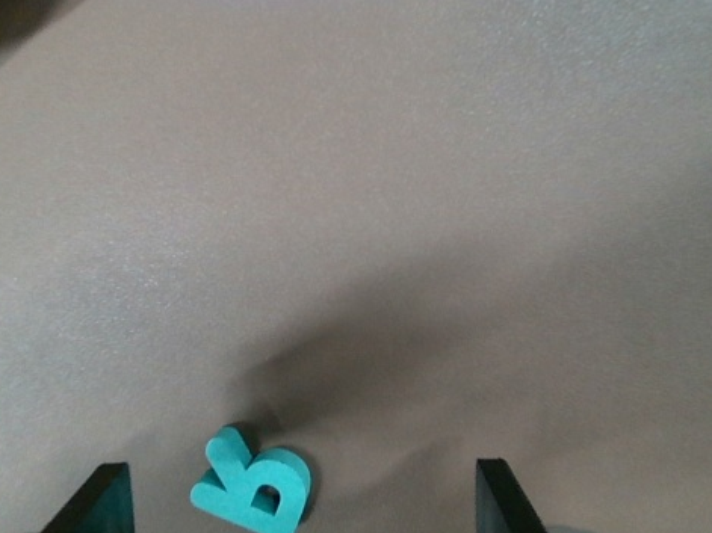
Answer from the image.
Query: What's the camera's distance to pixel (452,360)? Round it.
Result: Roughly 17 cm
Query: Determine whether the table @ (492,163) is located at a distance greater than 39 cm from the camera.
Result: Nope
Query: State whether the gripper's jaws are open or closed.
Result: Open
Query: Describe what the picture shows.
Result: A turquoise letter-shaped piece lies on a plain greyish-brown surface, with two dark gripper jaws at the bottom edge and soft shadows across the surface.
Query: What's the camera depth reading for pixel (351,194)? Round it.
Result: Roughly 17 cm
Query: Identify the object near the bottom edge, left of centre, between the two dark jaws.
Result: It is a turquoise letter-shaped piece that looks like a letter R.
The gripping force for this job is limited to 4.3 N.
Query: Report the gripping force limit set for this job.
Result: 4.3 N
